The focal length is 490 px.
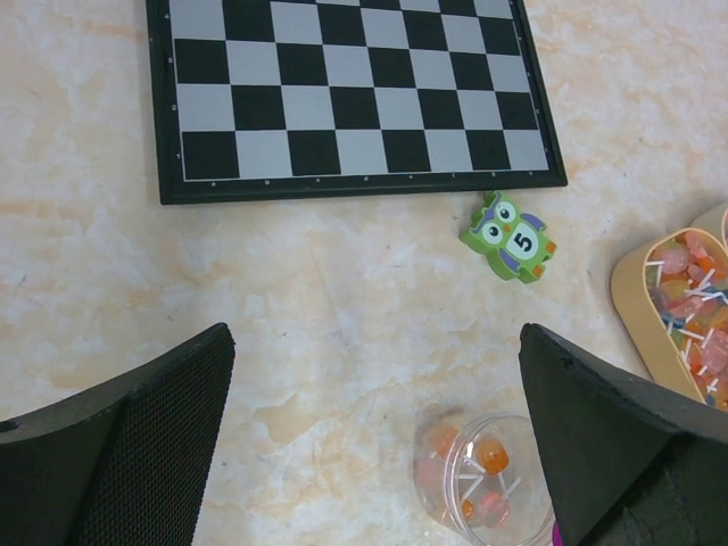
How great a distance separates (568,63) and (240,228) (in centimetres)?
35.2

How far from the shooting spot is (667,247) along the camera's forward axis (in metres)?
0.394

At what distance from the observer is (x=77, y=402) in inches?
3.54

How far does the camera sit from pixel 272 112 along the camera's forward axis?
0.352 metres

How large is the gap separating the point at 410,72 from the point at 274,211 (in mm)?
157

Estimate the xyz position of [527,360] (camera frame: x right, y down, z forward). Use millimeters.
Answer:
(47, 25, 140)

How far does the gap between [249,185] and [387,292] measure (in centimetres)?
12.4

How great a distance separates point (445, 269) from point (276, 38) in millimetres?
215

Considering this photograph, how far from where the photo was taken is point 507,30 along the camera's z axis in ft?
1.405

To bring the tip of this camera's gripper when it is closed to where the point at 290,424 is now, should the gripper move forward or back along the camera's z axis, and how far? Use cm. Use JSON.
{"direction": "forward", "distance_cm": 17.9}

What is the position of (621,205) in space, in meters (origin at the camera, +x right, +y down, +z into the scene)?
(0.237, -0.062, 0.444)

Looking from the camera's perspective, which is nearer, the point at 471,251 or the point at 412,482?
the point at 412,482

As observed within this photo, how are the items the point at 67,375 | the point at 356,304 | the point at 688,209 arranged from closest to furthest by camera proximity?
the point at 67,375 → the point at 356,304 → the point at 688,209

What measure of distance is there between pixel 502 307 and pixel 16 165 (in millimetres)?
355

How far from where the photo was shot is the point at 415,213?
1.270 ft

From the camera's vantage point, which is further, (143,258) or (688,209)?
(688,209)

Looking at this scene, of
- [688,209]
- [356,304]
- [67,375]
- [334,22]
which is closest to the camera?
[67,375]

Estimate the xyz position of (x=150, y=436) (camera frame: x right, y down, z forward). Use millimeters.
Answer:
(-40, 31, 94)

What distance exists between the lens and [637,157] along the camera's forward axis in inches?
18.19

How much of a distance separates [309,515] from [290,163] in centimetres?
23.7

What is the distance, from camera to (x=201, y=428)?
4.75 inches

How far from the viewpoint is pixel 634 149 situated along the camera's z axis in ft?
1.520

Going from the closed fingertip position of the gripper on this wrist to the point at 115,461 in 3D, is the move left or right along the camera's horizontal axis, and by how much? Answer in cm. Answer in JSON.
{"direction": "left", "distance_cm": 4.5}

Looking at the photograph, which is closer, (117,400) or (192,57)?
(117,400)

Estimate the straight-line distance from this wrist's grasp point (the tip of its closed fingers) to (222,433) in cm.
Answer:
20.9

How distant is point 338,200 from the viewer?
1.221 feet

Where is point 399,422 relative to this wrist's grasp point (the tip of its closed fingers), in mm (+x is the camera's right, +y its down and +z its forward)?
(22, 86, 198)
